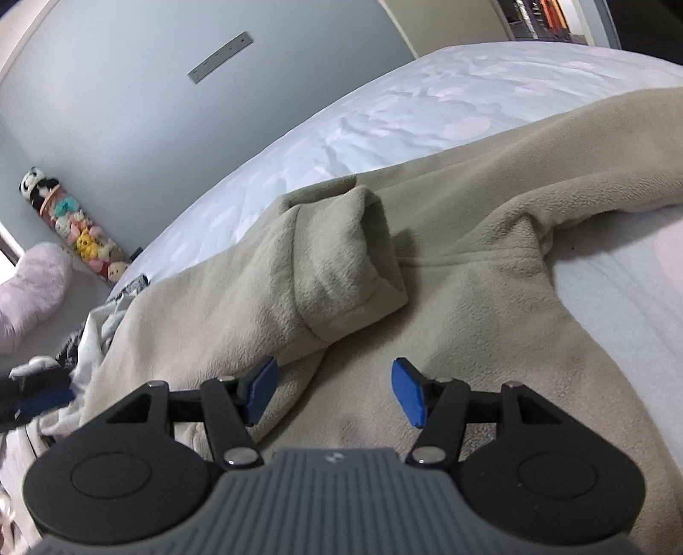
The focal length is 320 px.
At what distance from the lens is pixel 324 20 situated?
1266 millimetres

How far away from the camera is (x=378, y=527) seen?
0.04 metres

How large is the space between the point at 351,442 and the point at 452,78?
66.6 centimetres

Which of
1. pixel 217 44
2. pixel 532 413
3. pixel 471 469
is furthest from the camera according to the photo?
pixel 217 44

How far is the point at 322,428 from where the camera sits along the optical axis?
0.561 ft

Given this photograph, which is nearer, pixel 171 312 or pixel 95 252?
pixel 171 312

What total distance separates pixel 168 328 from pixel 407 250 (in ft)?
0.74

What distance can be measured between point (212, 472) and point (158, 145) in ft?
6.73

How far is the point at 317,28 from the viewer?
1296 mm

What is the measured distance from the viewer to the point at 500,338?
143 mm

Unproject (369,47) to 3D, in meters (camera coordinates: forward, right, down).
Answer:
(1.374, 0.169, -1.325)

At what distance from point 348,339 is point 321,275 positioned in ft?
0.22

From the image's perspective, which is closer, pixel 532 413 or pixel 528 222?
pixel 532 413

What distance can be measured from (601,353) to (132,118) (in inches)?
85.36

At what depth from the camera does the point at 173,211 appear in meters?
1.81

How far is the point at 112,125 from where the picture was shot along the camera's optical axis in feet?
4.59

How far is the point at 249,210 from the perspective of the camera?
582mm

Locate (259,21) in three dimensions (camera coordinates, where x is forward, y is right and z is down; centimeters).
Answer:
(124.0, -43.2, -146.0)

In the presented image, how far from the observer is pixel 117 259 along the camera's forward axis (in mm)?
1817

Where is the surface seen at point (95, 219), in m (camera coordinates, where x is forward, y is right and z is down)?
(1.707, -1.702, -0.480)

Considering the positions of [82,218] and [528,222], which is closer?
[528,222]

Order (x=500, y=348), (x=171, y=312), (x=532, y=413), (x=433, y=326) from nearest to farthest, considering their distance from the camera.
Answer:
1. (x=532, y=413)
2. (x=500, y=348)
3. (x=433, y=326)
4. (x=171, y=312)

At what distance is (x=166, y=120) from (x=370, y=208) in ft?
6.29
